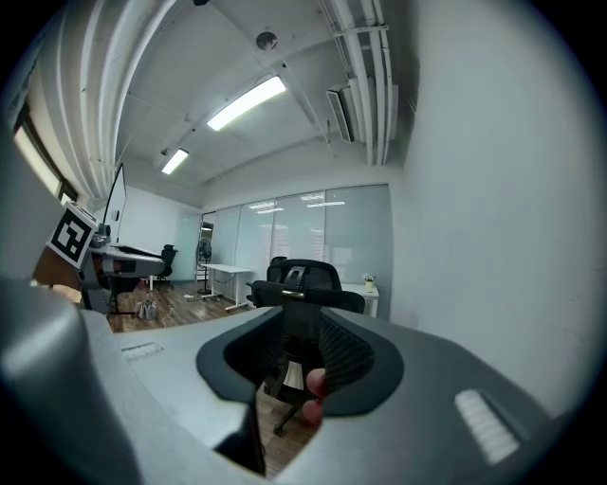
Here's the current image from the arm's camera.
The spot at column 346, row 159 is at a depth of 233.5 cm.
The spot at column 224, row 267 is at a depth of 283.9 cm.
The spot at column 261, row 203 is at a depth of 309.2 cm.
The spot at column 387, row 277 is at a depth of 187.8 cm.
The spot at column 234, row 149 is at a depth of 271.2 cm.
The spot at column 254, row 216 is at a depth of 312.7 cm.
